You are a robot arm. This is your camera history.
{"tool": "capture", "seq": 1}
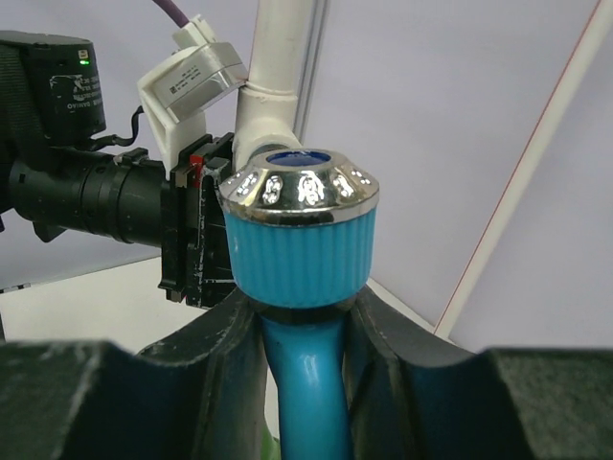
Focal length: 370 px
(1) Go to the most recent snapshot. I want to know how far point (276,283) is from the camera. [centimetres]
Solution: 8.8cm
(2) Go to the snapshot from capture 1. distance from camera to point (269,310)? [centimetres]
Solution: 9.5cm
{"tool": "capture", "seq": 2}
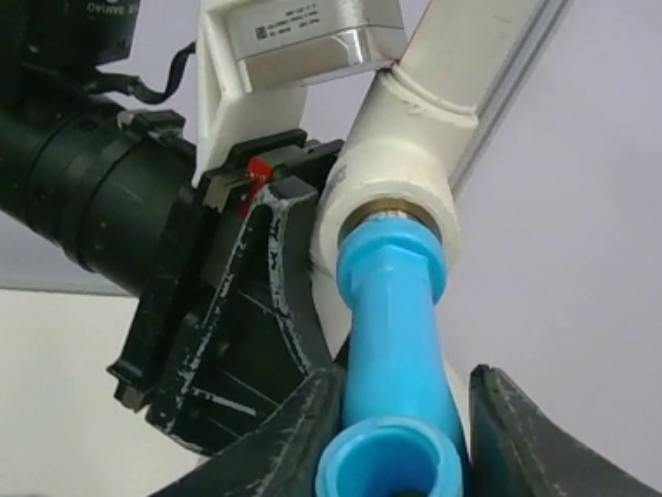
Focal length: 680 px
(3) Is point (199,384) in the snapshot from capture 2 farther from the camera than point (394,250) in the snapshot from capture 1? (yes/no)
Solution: no
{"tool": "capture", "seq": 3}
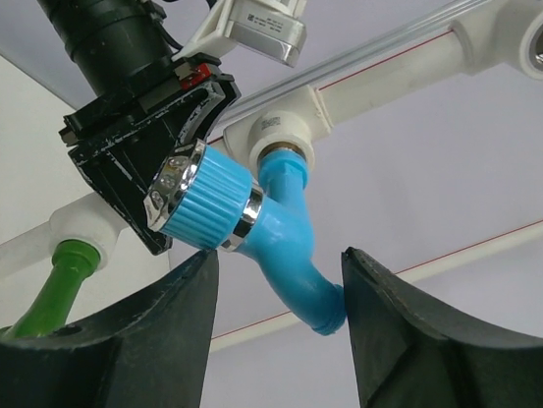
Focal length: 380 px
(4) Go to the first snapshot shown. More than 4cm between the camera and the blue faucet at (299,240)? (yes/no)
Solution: yes
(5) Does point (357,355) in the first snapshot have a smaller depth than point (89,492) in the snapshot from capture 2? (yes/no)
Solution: yes
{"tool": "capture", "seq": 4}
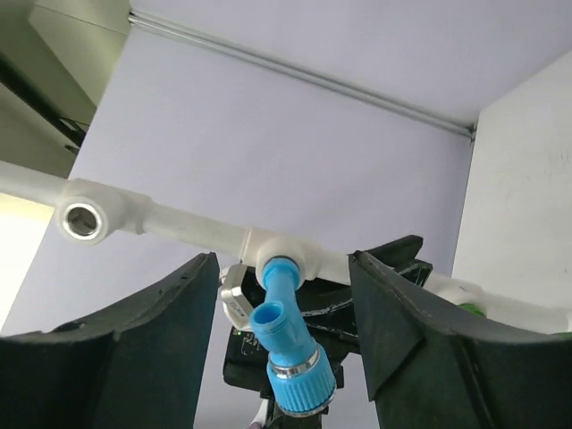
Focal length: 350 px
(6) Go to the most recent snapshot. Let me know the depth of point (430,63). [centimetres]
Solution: 78.1cm
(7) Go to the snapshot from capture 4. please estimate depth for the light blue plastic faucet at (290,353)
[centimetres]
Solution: 19.0cm
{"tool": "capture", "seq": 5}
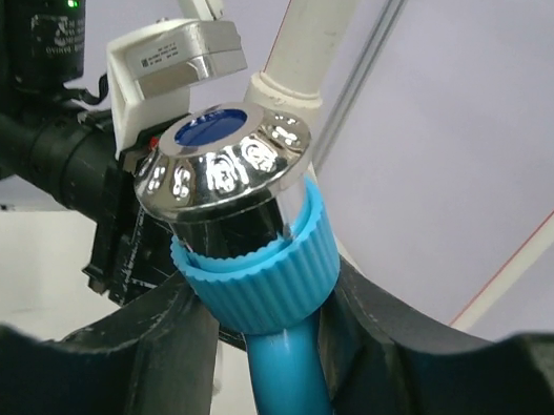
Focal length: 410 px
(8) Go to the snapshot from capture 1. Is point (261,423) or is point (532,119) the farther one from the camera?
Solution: point (532,119)
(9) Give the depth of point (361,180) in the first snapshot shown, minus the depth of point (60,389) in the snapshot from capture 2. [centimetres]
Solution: -57.7cm
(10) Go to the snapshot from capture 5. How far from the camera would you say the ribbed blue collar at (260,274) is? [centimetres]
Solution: 8.6cm
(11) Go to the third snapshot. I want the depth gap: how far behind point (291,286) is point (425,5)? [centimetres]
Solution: 69.8cm
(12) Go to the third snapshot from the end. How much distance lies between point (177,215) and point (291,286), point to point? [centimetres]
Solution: 4.9cm
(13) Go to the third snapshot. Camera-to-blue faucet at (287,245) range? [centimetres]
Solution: 14.5cm
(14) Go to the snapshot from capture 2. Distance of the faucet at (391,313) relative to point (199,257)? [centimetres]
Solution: 9.1cm
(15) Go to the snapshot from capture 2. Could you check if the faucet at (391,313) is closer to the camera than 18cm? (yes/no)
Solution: yes
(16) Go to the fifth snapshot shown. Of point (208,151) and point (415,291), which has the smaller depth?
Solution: point (208,151)
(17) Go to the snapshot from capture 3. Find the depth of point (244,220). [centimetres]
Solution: 14.0cm
